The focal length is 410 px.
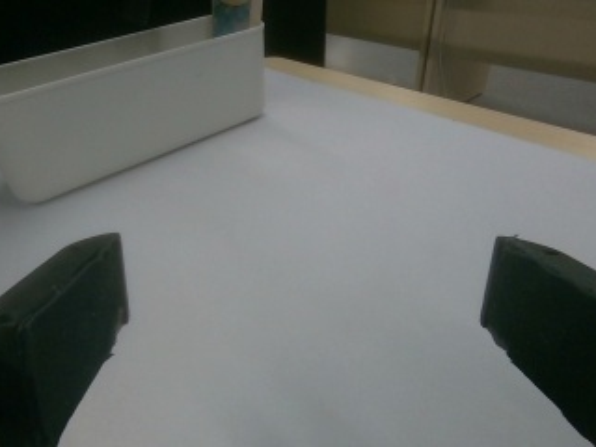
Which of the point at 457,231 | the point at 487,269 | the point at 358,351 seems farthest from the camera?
the point at 457,231

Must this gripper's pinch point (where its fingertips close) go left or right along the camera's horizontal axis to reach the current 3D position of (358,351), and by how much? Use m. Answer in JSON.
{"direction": "right", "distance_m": 0.032}

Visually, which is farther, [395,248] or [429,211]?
[429,211]

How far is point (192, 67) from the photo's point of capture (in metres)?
0.367

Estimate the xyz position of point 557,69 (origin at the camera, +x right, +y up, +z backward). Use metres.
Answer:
(0.906, 0.539, -1.485)

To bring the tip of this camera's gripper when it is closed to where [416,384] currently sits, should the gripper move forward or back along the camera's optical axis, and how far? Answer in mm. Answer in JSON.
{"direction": "forward", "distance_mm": 91}

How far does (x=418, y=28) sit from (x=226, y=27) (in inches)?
61.87

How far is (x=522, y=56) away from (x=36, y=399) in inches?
71.92

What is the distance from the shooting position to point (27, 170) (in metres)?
0.310

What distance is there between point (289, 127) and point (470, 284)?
254mm

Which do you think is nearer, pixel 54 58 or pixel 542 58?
pixel 54 58

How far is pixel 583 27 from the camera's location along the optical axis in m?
1.372

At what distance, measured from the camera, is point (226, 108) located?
0.414m

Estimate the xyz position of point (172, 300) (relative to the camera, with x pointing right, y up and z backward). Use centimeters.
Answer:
(-7.9, -4.8, -24.8)

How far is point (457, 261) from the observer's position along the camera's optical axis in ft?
0.883

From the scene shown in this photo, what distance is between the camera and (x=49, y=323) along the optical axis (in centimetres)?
6.0

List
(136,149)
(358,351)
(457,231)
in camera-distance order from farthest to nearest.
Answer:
(136,149), (457,231), (358,351)

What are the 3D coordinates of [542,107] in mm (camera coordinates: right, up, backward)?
(1213, 580, -2105)

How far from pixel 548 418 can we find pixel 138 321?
21.4 cm

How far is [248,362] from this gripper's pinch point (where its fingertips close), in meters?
0.124

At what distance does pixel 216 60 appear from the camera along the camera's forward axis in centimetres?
37.9

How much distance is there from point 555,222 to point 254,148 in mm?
257

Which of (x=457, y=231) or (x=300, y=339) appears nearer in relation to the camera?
(x=300, y=339)

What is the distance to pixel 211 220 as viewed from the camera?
12.21 inches

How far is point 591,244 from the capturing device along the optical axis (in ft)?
0.911

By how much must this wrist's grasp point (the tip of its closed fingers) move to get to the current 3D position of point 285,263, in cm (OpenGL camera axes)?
(-0.8, -2.0, -15.9)

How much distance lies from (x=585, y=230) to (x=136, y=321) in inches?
11.87
